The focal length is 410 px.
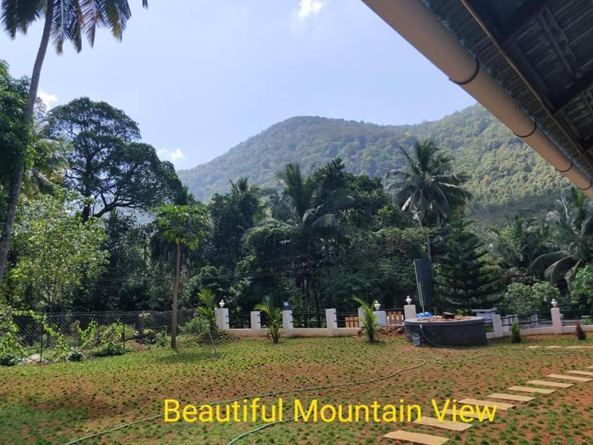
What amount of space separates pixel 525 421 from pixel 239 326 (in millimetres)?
14393

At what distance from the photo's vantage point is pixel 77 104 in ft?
81.8

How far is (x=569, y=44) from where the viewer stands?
97.9 inches

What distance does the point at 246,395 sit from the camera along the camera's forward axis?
20.6 feet

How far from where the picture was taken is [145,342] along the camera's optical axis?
556 inches

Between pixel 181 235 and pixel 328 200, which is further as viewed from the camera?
pixel 328 200

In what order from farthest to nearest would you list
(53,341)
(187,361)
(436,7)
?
(53,341), (187,361), (436,7)

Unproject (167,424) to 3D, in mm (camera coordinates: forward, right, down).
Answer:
(4883, -1539, 2415)

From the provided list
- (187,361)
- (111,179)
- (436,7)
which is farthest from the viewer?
(111,179)

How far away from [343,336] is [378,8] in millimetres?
12459

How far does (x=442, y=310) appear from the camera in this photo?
701 inches

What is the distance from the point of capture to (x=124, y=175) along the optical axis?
25.6 m

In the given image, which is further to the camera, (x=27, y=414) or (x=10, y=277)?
(x=10, y=277)

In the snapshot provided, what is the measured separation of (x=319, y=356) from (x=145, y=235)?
2020cm

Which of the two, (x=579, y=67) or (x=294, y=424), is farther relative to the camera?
(x=294, y=424)

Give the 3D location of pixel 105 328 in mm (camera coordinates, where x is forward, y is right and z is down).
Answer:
(12842, -6004, 3346)

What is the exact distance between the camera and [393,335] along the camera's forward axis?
1227cm

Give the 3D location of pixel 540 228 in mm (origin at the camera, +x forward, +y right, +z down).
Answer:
(24442, 14517, 381)

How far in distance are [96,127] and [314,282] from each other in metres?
16.8

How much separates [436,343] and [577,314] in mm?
9896

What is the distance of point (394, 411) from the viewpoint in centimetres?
498

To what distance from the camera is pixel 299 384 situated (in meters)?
6.82

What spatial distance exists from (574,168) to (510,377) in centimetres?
430
